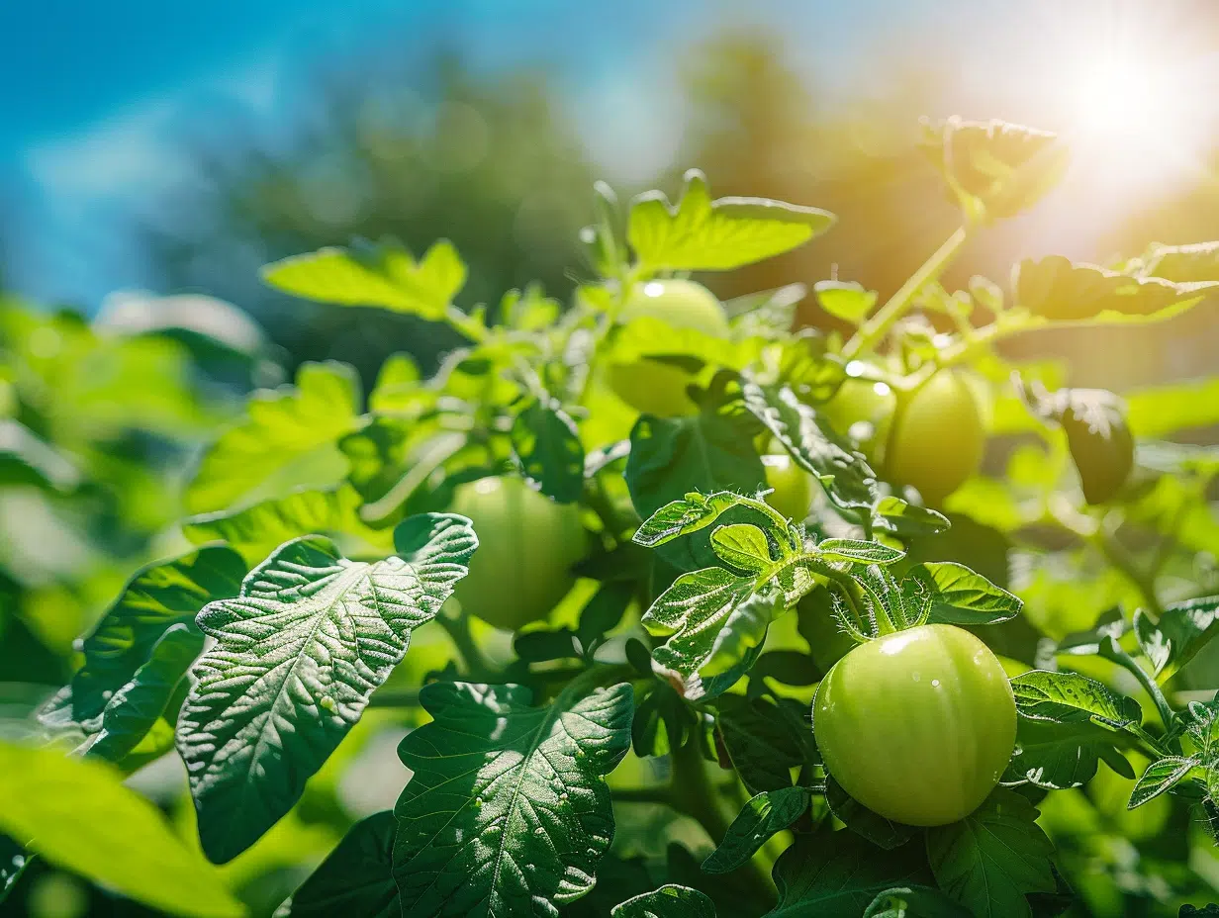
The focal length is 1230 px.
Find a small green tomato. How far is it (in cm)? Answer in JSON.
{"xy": [918, 724], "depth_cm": 28.9}
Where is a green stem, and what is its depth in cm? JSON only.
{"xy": [904, 297], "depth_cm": 39.9}
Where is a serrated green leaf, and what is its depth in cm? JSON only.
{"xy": [303, 667], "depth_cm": 29.1}
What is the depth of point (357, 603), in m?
0.31
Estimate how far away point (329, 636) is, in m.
0.30
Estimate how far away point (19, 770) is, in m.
0.22
